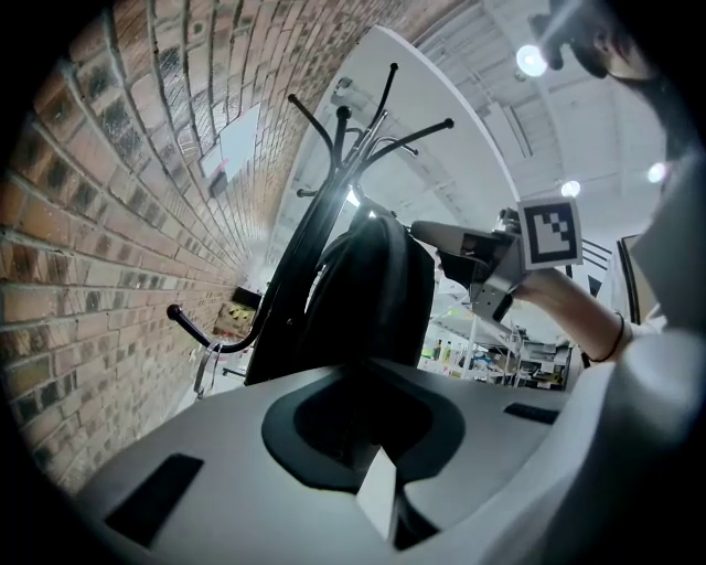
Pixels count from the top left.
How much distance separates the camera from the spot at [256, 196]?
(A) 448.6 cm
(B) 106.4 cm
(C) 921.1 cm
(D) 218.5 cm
B
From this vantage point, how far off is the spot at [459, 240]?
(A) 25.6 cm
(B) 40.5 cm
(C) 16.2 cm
C
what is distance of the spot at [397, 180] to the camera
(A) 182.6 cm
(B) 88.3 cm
A
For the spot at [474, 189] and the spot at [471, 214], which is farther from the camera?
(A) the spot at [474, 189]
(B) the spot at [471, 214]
B
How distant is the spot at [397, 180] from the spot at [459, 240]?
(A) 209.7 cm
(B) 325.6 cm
A
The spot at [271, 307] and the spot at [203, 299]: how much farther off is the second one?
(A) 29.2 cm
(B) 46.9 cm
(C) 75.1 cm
C
